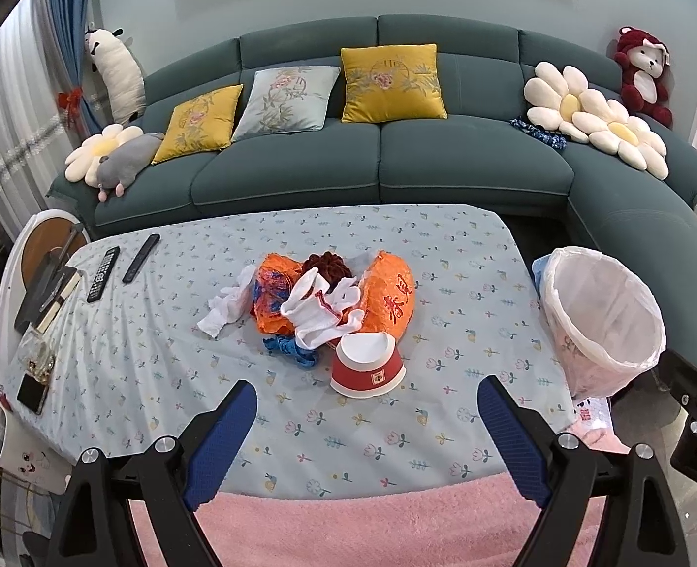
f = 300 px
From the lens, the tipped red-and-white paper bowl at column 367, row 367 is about 0.289 meters away.
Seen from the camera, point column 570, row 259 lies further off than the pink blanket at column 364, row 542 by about 0.216 meters.
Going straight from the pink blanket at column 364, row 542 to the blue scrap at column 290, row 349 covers 0.246 meters.
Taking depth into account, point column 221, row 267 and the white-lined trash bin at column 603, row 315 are 0.754 meters apart.
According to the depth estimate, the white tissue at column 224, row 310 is 0.437 meters from the camera.
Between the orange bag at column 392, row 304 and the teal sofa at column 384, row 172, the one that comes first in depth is the orange bag.
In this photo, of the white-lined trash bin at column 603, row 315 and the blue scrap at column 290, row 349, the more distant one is the white-lined trash bin.
